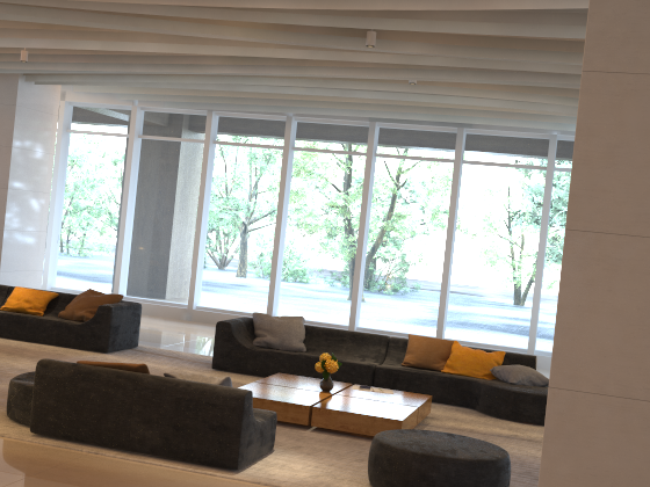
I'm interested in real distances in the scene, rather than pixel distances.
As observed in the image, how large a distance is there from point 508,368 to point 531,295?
187 inches

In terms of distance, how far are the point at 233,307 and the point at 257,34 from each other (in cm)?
793

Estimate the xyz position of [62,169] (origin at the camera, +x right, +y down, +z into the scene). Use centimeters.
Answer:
(-459, -129, 1775)

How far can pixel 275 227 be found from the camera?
16.6m

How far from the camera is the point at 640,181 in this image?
13.2 feet

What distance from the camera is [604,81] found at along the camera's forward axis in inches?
160

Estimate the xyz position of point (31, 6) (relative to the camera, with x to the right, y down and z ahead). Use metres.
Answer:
(-2.77, -2.25, 9.60)

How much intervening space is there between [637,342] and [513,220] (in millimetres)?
11992

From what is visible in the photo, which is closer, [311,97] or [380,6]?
[380,6]

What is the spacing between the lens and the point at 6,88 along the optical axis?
15.1 metres

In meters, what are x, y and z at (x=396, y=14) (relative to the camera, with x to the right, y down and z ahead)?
(0.59, -1.92, 8.64)

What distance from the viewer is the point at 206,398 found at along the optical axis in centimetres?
721

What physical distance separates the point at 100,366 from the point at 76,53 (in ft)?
21.7

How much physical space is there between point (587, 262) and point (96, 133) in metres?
14.5

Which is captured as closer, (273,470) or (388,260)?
(273,470)

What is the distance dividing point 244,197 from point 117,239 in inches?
94.6

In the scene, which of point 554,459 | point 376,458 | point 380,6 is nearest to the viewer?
point 554,459

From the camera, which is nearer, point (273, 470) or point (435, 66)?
point (273, 470)

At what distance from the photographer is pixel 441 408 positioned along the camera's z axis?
10.9 meters

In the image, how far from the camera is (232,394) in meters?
7.17

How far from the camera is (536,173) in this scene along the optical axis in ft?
51.8

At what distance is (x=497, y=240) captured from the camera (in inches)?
627

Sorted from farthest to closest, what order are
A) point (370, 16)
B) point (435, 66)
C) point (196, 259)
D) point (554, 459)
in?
point (196, 259) → point (435, 66) → point (370, 16) → point (554, 459)
